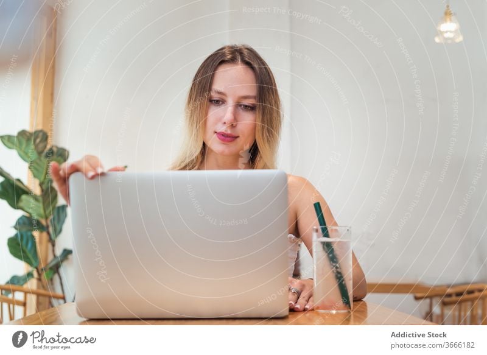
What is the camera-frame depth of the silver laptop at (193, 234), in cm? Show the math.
Opposite edges: (73, 244), (288, 244)
True span across the line of sight ≈ 22.9 cm
Span in pixels = 288 − 73 = 215 px
Focal length ≈ 520 px
Depth = focal length × true span ÷ span in pixels = 520 × 22.9 ÷ 215 = 55.4 cm
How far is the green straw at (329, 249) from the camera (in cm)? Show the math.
Opposite edges: (314, 204), (348, 309)
True span across the line of sight ≈ 13.0 cm
Span in pixels = √((348 − 314)² + (309 − 204)²) = 110 px
Depth = focal length × true span ÷ span in pixels = 520 × 13.0 ÷ 110 = 61.5 cm
